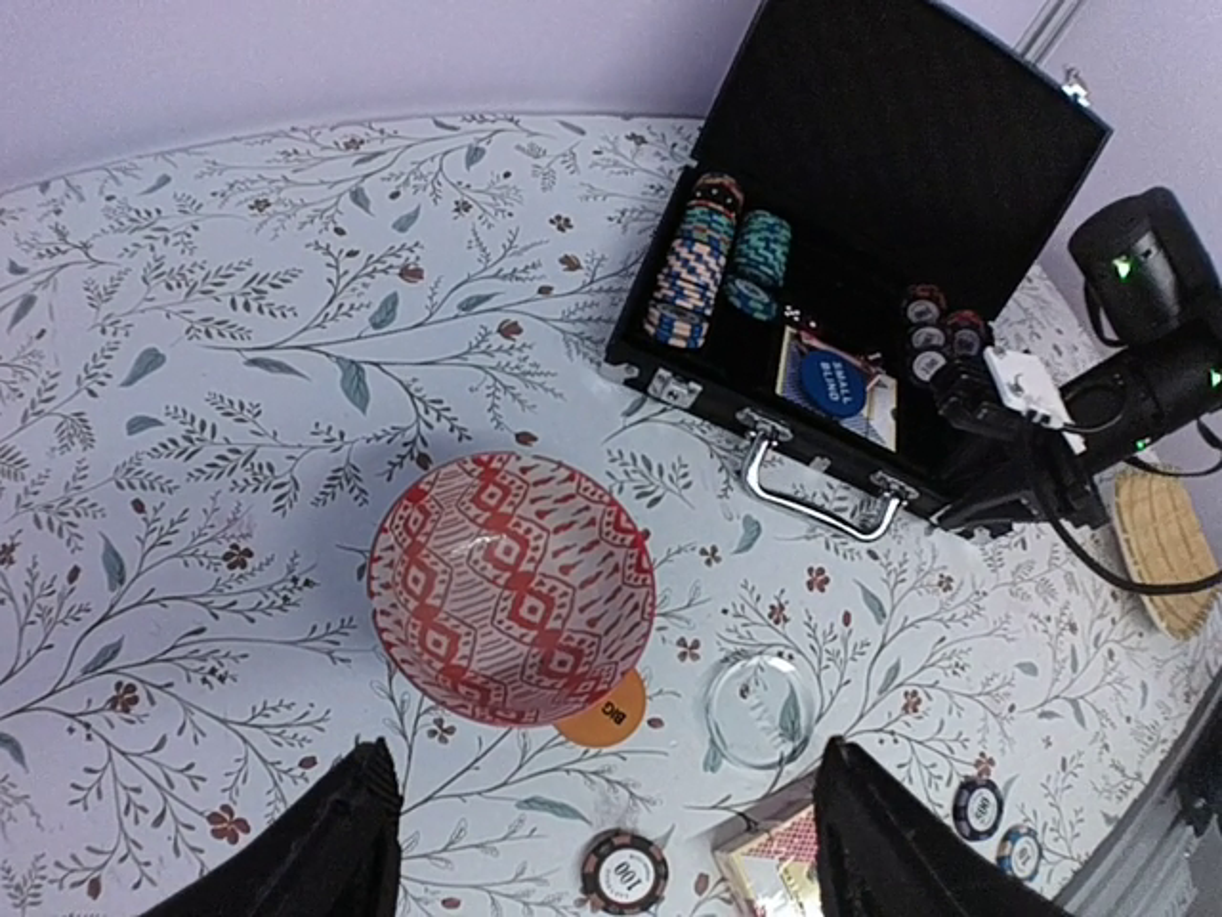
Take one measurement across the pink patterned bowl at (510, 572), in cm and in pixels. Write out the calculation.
True size ≈ 11.7 cm
Opposite edges: (369, 589), (653, 589)
Size in the image = 653 - 369 = 284 px
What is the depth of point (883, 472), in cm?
37.0
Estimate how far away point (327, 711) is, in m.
0.257
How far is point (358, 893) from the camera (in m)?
0.076
